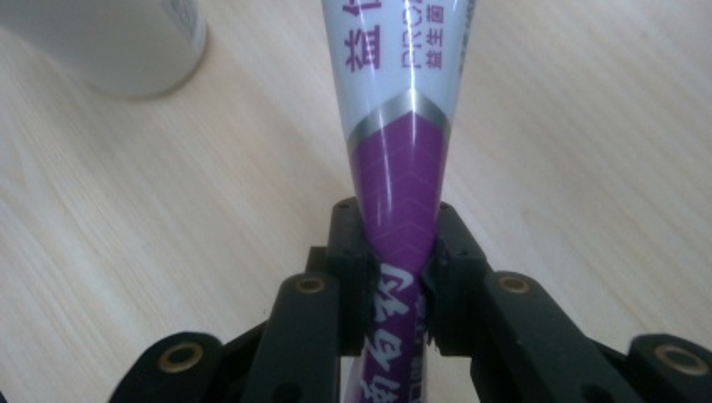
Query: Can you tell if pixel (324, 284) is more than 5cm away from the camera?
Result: yep
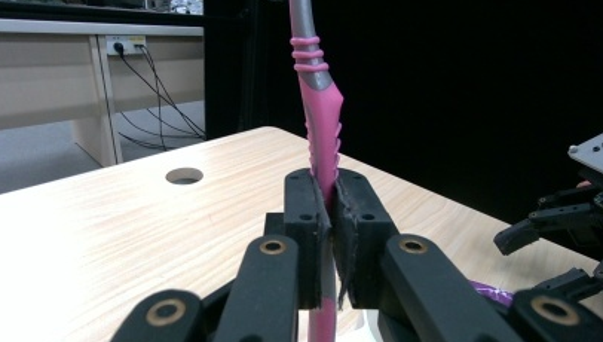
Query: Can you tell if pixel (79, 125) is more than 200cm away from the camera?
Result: nope
